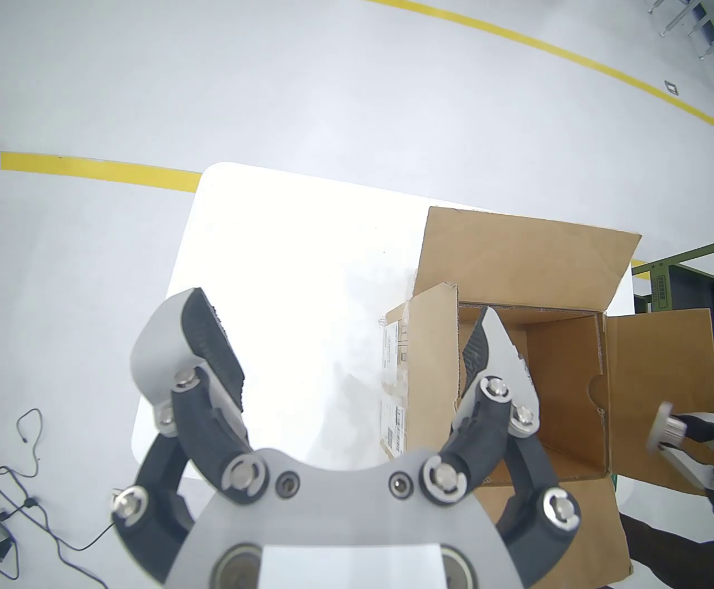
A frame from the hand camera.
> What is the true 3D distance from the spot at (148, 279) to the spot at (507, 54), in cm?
238.7 cm.
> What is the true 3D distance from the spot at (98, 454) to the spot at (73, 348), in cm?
43.3 cm.
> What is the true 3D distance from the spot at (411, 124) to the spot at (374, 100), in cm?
24.1 cm.
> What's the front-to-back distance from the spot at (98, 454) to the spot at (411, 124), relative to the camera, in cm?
43.3 cm.
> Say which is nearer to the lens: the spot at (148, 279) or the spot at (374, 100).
The spot at (148, 279).
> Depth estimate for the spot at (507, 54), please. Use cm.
153.9 cm.
